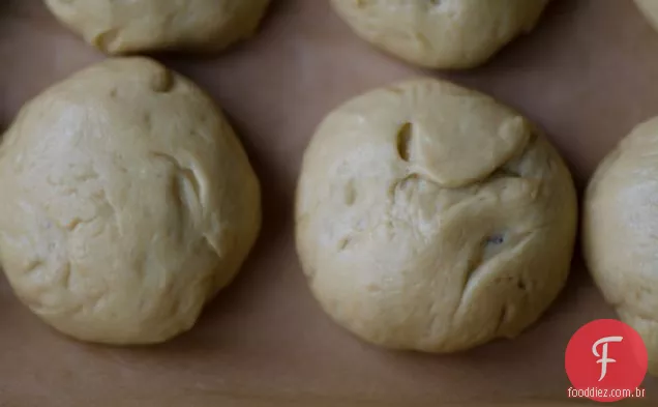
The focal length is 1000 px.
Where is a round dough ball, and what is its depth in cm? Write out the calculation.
Pixel: (432, 217)
Edges: (302, 170), (569, 267)
Apparent size = sqrt((569 - 302)^2 + (267 - 170)^2) = 284 px
True size: about 7.4 cm
Depth = focal length * true size / apparent size = 1000 * 7.4 / 284 = 26.1 cm
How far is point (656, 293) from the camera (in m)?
0.260
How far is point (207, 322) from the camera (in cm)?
28.1
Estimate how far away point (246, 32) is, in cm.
28.4
